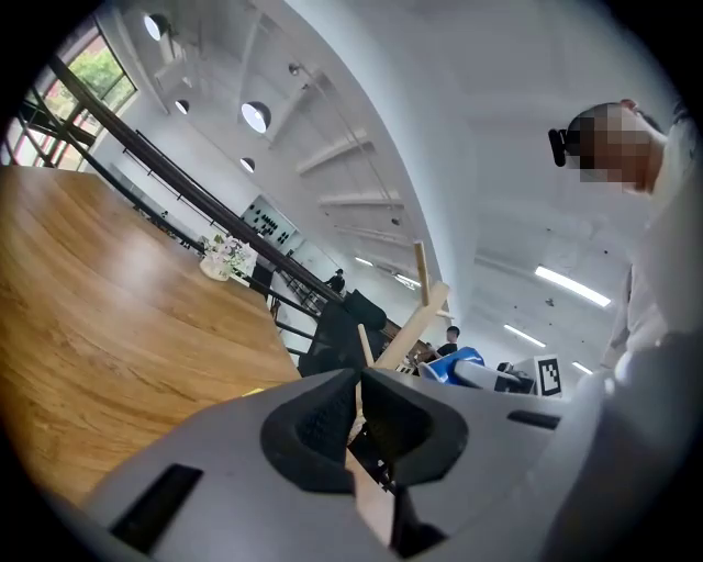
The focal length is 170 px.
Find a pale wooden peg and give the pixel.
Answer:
(370, 503)

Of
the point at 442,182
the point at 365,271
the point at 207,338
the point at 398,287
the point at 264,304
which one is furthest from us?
the point at 365,271

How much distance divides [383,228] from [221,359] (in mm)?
5304

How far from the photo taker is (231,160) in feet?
13.07

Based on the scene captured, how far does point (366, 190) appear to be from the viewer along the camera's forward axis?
164.35 inches

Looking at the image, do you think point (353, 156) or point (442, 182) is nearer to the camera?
point (442, 182)

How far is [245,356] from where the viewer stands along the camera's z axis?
1.117 ft

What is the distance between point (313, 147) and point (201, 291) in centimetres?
501.0

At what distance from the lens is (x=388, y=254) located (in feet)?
19.32

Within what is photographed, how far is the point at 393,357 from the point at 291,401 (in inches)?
4.77

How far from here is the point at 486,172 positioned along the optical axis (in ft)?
5.97

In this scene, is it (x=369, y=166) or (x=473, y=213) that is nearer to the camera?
(x=473, y=213)

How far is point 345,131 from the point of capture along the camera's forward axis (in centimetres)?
275.3

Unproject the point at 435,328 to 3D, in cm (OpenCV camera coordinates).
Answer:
(281.1, 155.4, 523.7)

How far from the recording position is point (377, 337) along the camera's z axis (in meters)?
1.12

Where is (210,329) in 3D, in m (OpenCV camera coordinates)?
(-0.340, 0.111, 0.316)

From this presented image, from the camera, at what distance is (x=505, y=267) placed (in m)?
2.69

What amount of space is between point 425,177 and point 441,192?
0.39 metres
